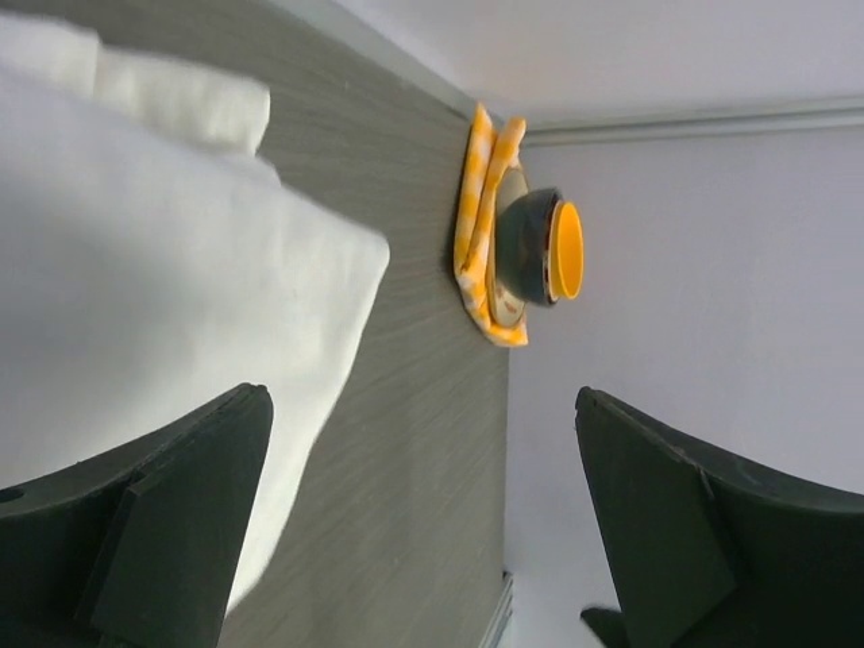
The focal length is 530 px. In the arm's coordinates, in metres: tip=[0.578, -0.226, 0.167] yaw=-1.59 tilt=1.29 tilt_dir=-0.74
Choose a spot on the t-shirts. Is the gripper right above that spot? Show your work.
T-shirts: pixel (135, 270)
Spot straight below the gripper: (152, 369)
Offset right in the image ≈ -0.006 m
Offset up in the image ≈ 0.036 m
Image right, in the arm's axes = (cos(yaw), sin(yaw)) = (cos(-1.59), sin(-1.59)) = (-0.019, -1.000)
Image up, in the arm's axes = (-sin(yaw), cos(yaw)) = (1.000, -0.019)
Move = offset right * image right + offset up * image up = -0.006 * (-0.019, -1.000) + 0.036 * (1.000, -0.019) = (0.036, 0.005) m
Goal = tip + move = (0.578, -0.226) + (0.036, 0.005) = (0.614, -0.221) m
Distance to move = sqrt(0.036^2 + 0.005^2) = 0.036 m
Lined up (within 0.02 m)? 0.036 >= 0.02, so no
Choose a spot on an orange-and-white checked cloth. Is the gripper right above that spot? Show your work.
Orange-and-white checked cloth: pixel (474, 203)
Spot straight below the gripper: (152, 369)
Offset right in the image ≈ 0.393 m
Offset up in the image ≈ 0.118 m
Image right, in the arm's axes = (cos(yaw), sin(yaw)) = (cos(-1.59), sin(-1.59)) = (-0.019, -1.000)
Image up, in the arm's axes = (-sin(yaw), cos(yaw)) = (1.000, -0.019)
Move = offset right * image right + offset up * image up = 0.393 * (-0.019, -1.000) + 0.118 * (1.000, -0.019) = (0.111, -0.395) m
Goal = tip + move = (0.578, -0.226) + (0.111, -0.395) = (0.689, -0.621) m
Distance to move = sqrt(0.111^2 + (-0.395)^2) = 0.410 m
Lined up (within 0.02 m)? 0.410 >= 0.02, so no
